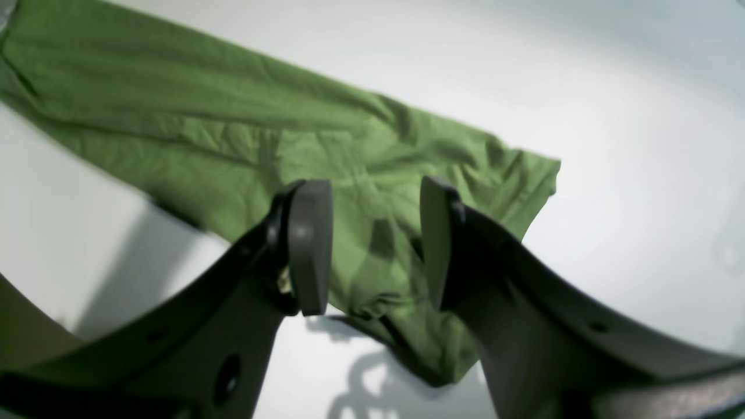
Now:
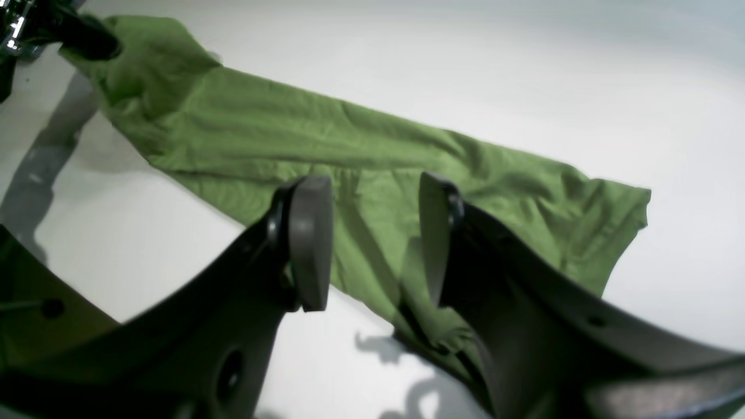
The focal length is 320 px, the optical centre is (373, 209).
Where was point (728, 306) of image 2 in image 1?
[618, 265]
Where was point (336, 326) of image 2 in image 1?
hidden
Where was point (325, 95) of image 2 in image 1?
[241, 44]
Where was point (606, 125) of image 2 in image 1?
[527, 97]
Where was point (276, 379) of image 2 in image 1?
hidden
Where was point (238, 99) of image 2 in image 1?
[132, 41]
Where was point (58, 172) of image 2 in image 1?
out of view
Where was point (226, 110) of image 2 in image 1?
[116, 53]
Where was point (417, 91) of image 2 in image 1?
[346, 47]
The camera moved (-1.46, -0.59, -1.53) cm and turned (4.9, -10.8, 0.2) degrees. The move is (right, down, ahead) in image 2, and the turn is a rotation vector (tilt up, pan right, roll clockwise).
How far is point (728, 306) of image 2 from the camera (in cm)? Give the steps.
In image 1: (618, 265)
Lens distortion: too large to triangulate
Depth: about 24.9 cm
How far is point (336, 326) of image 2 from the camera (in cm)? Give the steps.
In image 1: hidden, so can't triangulate
Depth: about 28.4 cm
